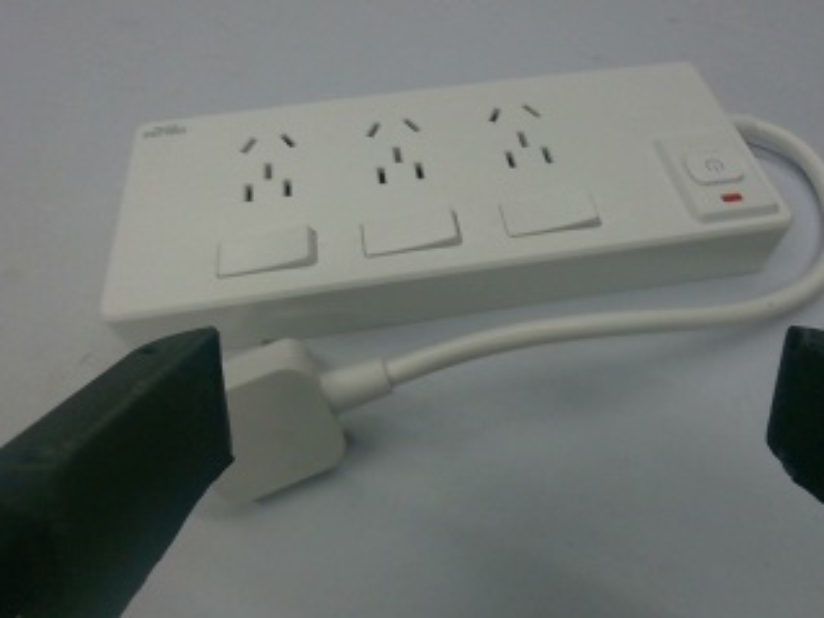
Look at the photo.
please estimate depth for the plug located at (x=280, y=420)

Looking through the camera, the plug located at (x=280, y=420) is about 13.9 centimeters away.

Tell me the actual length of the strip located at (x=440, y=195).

Along its longest axis, the strip located at (x=440, y=195) measures 21.1 centimeters.

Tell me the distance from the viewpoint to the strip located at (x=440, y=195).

The strip located at (x=440, y=195) appears at a camera distance of 18.4 centimeters.

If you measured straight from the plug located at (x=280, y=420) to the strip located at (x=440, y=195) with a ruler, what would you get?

A string stretched from the plug located at (x=280, y=420) to the strip located at (x=440, y=195) would measure 8.8 centimeters.

